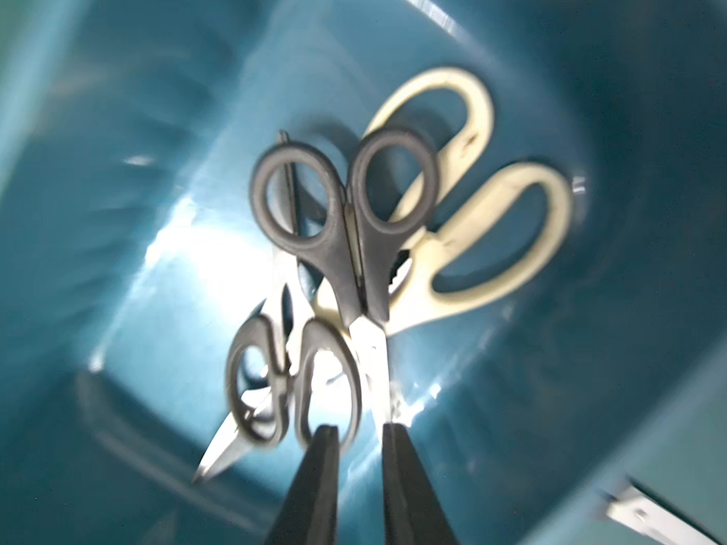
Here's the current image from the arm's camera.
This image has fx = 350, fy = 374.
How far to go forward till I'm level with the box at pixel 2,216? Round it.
2 centimeters
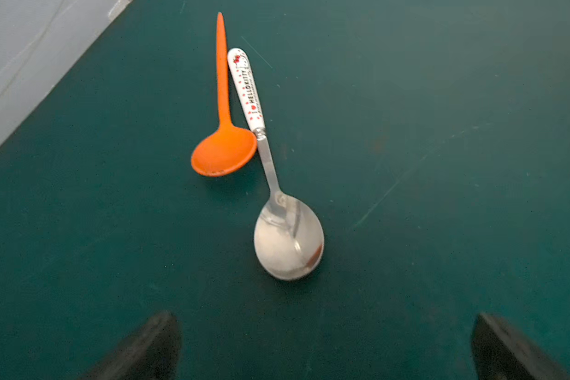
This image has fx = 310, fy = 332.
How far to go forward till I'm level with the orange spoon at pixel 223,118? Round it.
14 centimeters
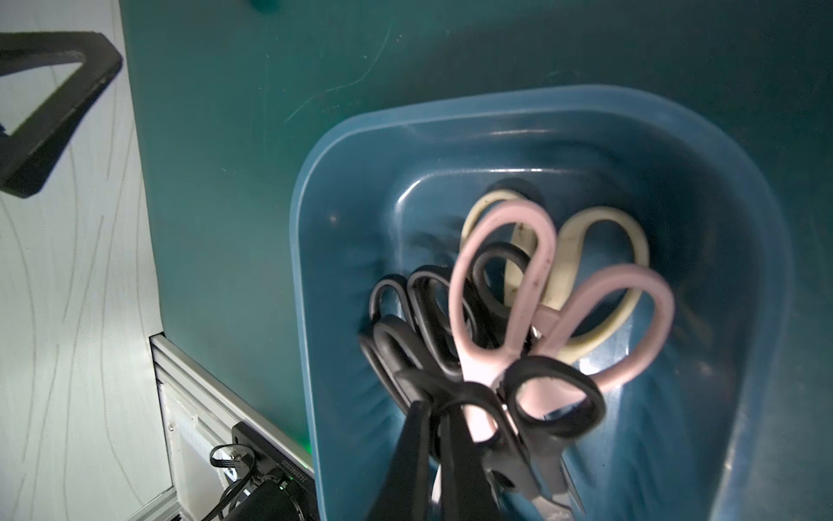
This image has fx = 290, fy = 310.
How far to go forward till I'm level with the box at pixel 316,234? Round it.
7 centimeters
